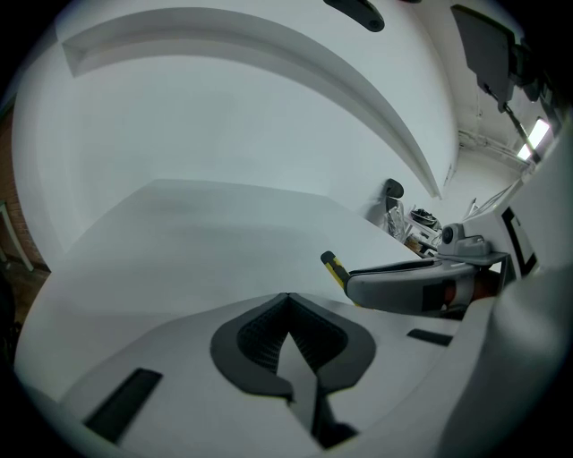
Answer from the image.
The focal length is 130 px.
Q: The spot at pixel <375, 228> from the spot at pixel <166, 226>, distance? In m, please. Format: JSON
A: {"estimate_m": 0.721}
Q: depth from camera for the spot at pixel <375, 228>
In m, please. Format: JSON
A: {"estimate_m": 0.543}
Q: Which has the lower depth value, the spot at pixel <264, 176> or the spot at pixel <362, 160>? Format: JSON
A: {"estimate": "spot at pixel <264, 176>"}
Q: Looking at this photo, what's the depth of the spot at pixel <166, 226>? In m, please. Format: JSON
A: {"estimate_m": 0.230}
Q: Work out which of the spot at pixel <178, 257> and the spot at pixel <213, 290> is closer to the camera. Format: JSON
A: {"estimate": "spot at pixel <213, 290>"}
